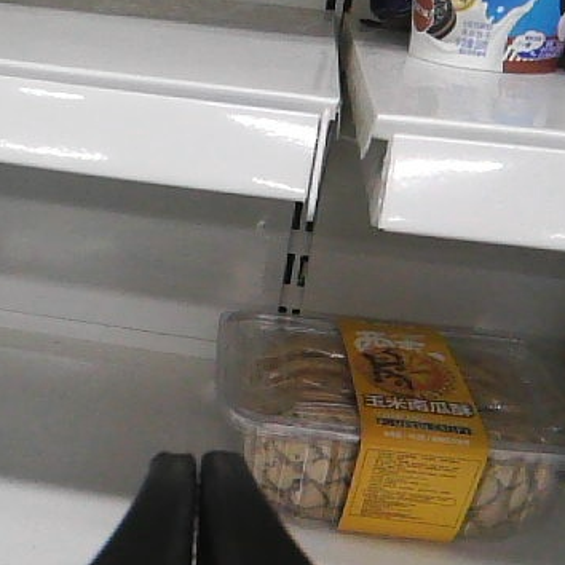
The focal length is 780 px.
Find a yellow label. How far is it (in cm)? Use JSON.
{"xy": [422, 457], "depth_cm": 46.0}
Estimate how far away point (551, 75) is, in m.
0.343
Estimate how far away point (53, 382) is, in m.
0.645
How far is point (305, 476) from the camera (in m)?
0.487
